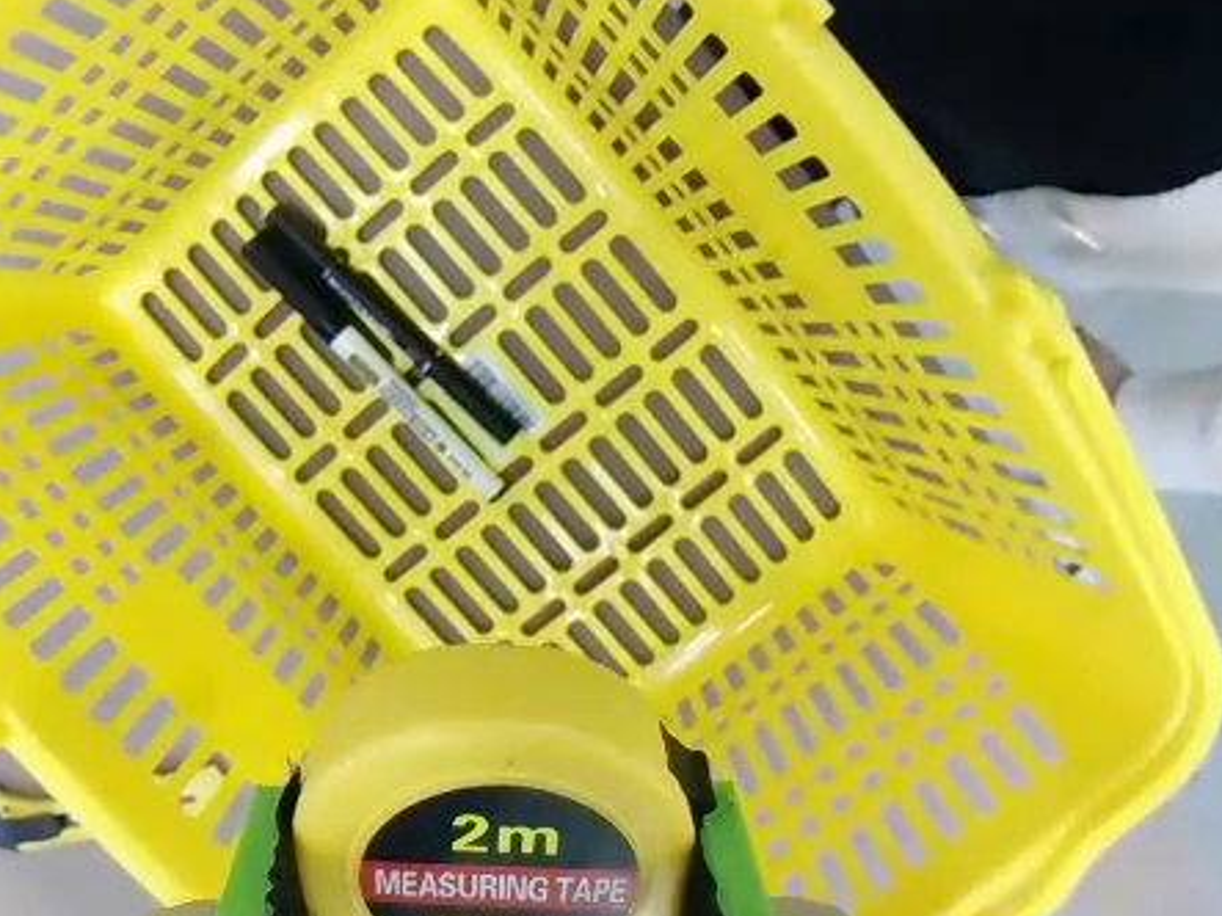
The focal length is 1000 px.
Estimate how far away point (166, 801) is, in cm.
25.3
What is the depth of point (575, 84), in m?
0.318
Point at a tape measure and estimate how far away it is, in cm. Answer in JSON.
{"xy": [492, 826], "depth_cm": 12.0}
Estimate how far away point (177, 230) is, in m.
0.370
